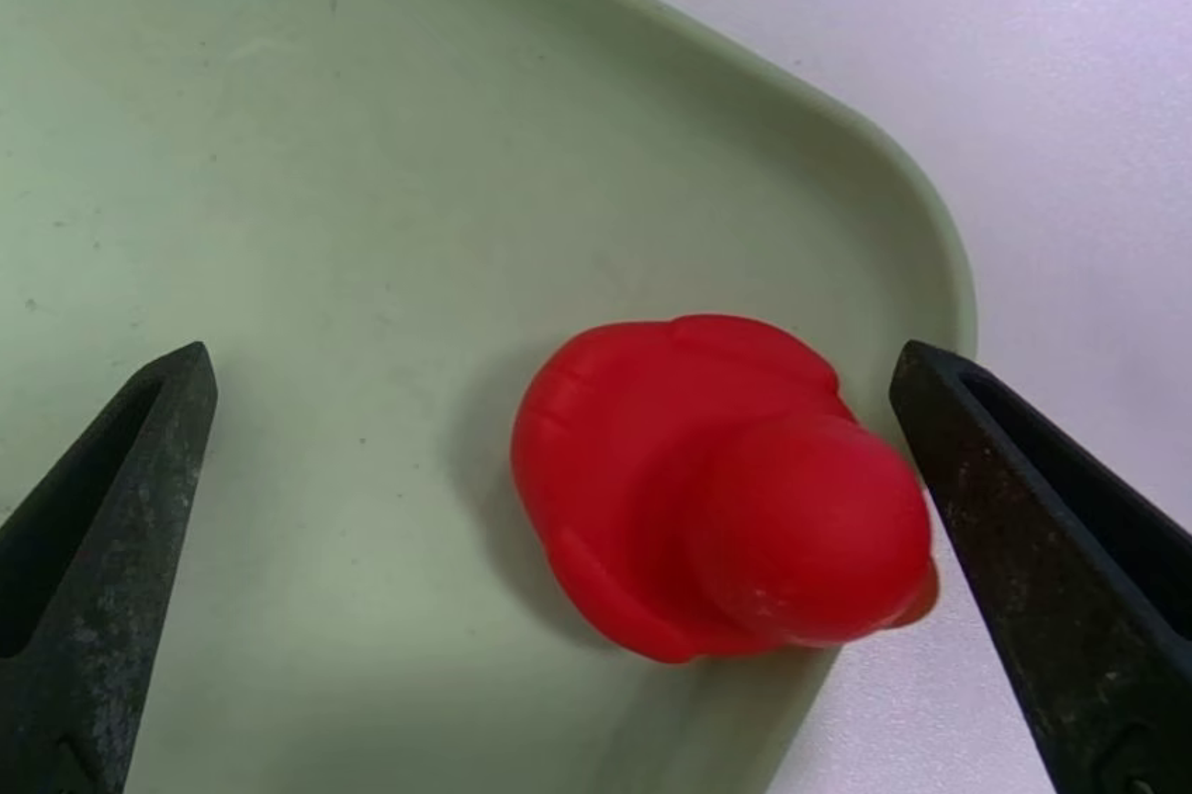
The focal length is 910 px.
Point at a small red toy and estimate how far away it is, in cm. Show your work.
Pixel: (720, 500)
Edges: (525, 506), (905, 464)
Size in the image = sqrt((905 - 525)^2 + (506 - 464)^2) = 382 px
Physical size: about 4.6 cm
Distance from the camera = focal length * physical size / size in the image = 910 * 4.6 / 382 = 11.0 cm
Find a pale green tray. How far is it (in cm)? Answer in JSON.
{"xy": [20, 139], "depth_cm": 13.7}
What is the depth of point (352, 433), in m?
0.135
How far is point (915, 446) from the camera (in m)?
0.117
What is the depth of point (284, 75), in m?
0.138
